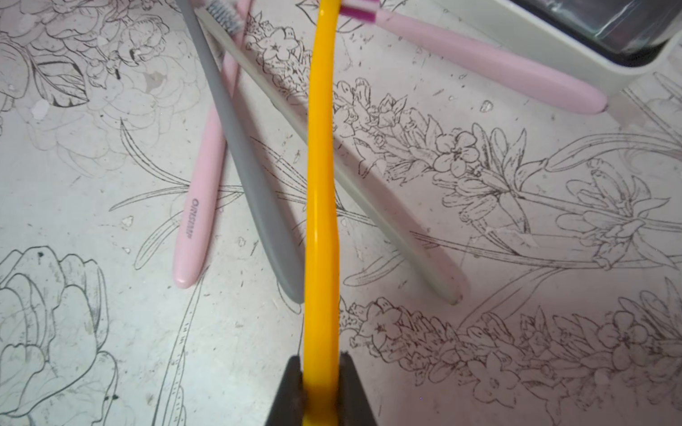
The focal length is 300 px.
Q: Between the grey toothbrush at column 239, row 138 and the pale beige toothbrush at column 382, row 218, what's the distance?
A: ~8.0 centimetres.
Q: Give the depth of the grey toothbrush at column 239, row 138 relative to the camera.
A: ~14.8 centimetres.
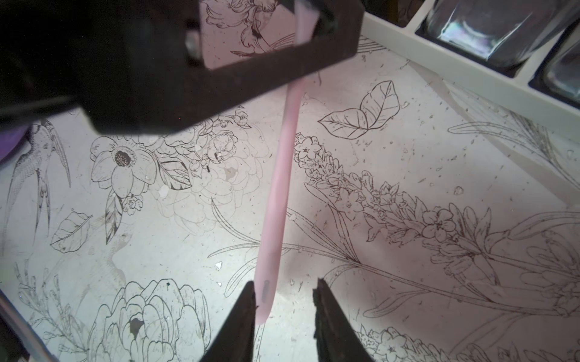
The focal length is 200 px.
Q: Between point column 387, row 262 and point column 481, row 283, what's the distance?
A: ~5.7 centimetres.
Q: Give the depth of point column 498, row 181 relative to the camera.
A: ~14.0 centimetres.
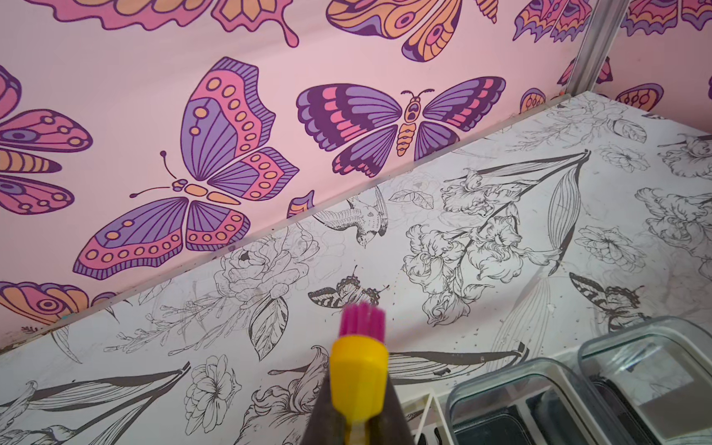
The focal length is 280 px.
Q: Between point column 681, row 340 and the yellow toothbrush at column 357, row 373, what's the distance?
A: ~20.7 centimetres.
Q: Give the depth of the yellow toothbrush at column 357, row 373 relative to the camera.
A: ~6.9 centimetres.
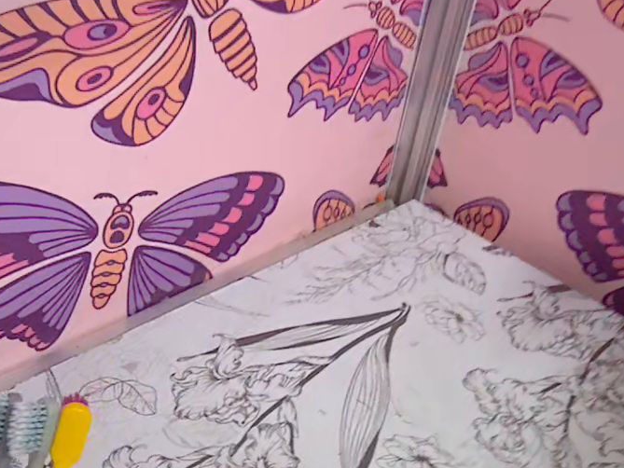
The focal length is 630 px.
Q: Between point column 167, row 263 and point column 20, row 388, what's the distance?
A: ~17.7 centimetres.
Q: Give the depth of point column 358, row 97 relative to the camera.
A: ~69.3 centimetres.
